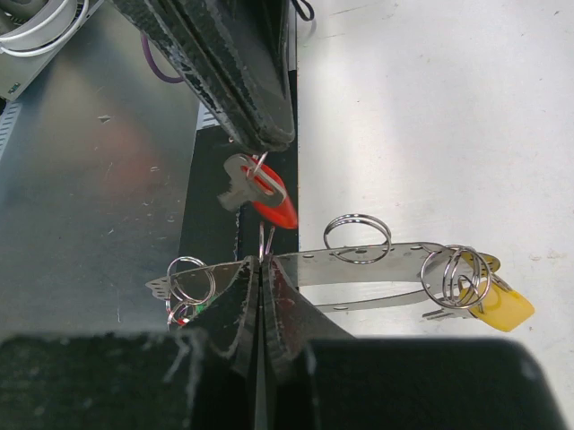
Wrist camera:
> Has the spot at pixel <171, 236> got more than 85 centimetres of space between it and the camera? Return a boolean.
False
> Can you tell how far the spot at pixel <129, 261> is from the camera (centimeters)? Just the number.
40.7
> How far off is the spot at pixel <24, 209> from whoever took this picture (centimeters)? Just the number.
49.0
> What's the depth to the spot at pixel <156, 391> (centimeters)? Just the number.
2.9
